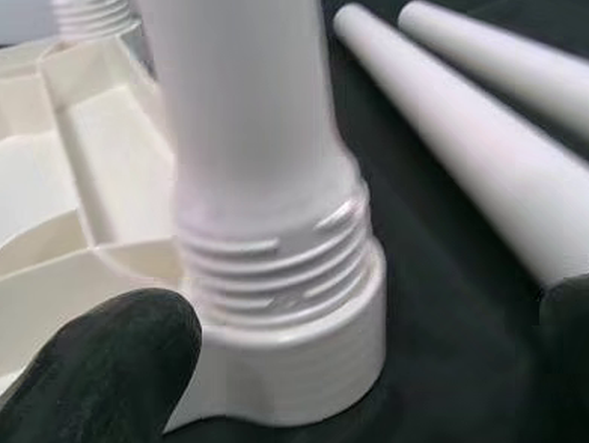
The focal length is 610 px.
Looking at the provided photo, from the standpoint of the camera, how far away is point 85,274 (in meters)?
0.175

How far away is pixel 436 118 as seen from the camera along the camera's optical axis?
0.229m

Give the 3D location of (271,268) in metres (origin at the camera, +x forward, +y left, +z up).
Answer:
(0.130, 0.005, -0.010)

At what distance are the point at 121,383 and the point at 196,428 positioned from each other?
0.301 feet

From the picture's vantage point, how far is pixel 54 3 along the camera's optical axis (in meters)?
0.452

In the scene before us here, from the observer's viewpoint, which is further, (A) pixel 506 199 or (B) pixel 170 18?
(A) pixel 506 199

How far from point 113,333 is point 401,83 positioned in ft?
0.700

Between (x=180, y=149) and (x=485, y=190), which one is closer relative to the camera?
(x=180, y=149)

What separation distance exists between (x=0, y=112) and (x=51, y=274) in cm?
18.1

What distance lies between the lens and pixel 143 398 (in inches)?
3.00

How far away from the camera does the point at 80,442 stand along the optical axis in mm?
63

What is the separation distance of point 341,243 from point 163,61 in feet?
0.173

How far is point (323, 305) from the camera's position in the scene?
0.454 ft

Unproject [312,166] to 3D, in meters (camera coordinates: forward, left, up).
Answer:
(0.129, -0.004, 0.011)

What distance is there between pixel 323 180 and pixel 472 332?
0.069 m

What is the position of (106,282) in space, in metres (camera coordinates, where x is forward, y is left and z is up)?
(0.176, 0.054, -0.018)

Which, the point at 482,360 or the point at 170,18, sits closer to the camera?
the point at 170,18

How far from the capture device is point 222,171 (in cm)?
12.6

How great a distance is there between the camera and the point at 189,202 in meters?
0.134

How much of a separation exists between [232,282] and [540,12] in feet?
0.976

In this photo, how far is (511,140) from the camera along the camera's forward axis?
193mm
